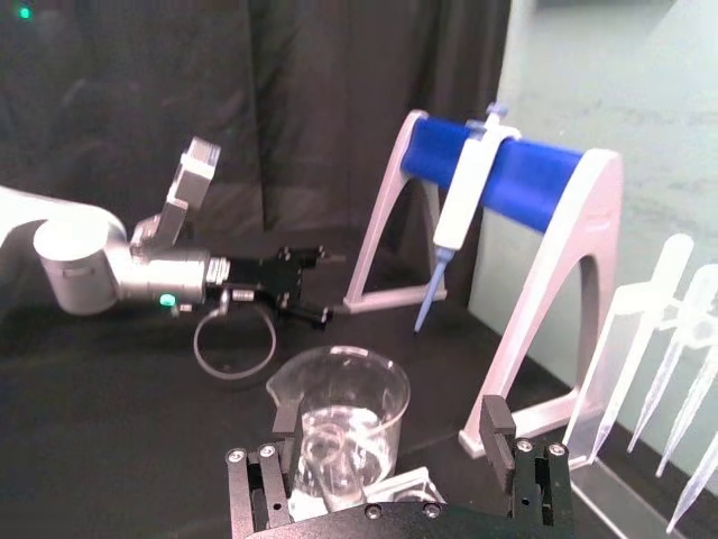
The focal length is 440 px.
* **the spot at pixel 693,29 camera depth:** 0.592m
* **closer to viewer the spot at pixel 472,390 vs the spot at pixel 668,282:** the spot at pixel 668,282
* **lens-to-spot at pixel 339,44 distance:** 0.803m
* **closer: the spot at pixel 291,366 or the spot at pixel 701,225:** the spot at pixel 291,366
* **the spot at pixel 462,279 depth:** 1.060m
